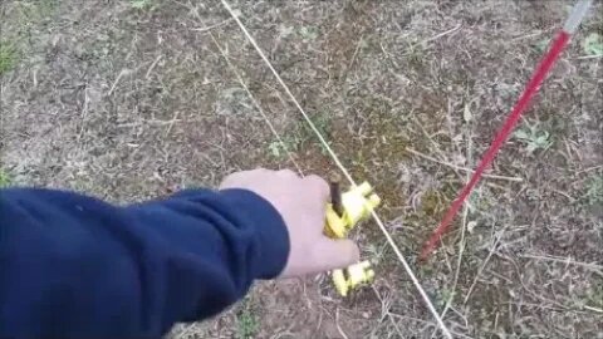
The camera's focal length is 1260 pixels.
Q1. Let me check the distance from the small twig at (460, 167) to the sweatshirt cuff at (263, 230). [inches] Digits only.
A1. 24.6

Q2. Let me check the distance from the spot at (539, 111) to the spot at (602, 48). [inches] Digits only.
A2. 6.0

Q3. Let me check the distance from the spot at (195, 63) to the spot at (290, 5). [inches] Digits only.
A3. 7.1

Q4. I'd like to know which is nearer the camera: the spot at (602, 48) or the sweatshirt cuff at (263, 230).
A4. sweatshirt cuff at (263, 230)

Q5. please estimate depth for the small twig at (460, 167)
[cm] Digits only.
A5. 187.2

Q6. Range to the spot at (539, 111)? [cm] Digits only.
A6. 190.4

